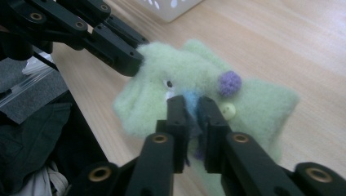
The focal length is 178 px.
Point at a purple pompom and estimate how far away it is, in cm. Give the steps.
Position in the image: (229, 83)
Edges: (219, 75), (237, 91)
Apparent span = √((237 − 219)² + (91 − 75)²) = 24 px
Physical span ≈ 1.4 cm
Distance from the camera = focal length × physical span / apparent span = 178 × 1.4 / 24 = 10.4 cm
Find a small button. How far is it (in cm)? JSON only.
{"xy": [228, 109], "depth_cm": 9.9}
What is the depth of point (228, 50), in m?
0.18
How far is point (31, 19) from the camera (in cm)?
10.1
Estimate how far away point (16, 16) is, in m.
0.10
